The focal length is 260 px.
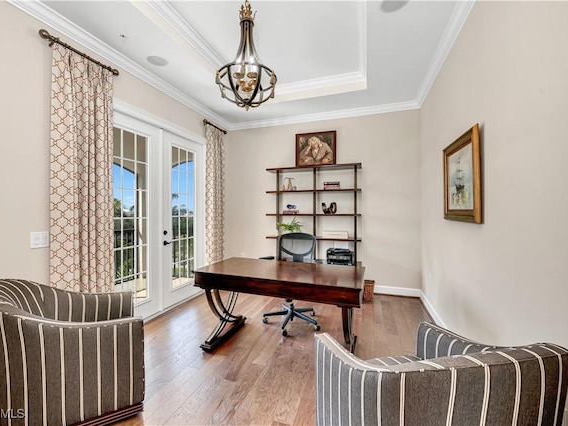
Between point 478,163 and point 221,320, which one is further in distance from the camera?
point 221,320

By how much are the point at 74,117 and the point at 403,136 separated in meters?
3.95

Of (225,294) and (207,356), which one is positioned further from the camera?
(225,294)

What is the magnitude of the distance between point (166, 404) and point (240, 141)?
398 cm

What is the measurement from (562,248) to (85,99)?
3.30 metres

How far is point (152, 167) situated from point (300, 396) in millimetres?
2853

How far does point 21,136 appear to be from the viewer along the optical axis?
6.15 feet

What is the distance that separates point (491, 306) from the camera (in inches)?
66.5

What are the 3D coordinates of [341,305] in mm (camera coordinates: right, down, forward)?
(422, 687, 1955)

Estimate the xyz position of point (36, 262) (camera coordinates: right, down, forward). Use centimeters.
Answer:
(-192, 38, 196)

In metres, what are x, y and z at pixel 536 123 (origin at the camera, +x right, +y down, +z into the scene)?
(1.14, -0.41, 1.23)

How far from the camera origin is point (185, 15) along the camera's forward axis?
2.28 metres

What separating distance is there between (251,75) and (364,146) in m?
2.72

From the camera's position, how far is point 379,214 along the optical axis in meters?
4.02

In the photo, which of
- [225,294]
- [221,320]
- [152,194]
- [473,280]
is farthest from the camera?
[225,294]

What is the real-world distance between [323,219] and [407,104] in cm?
207

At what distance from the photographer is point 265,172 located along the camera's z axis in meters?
4.60

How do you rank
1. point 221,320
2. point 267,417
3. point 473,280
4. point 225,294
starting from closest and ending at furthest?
point 267,417
point 473,280
point 221,320
point 225,294

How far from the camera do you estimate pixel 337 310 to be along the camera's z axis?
3367 mm

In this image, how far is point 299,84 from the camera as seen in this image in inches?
142

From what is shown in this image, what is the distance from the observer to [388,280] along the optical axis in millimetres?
4000

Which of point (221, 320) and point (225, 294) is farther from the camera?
point (225, 294)

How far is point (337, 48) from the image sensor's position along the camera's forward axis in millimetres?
2817
